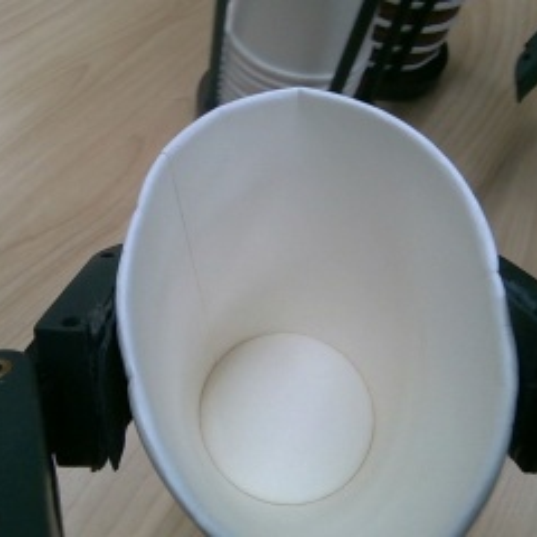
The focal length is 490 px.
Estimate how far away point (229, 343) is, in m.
0.150
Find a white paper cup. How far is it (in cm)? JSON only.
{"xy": [314, 330], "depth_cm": 14.6}
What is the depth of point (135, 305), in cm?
7.8
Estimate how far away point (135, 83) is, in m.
0.290
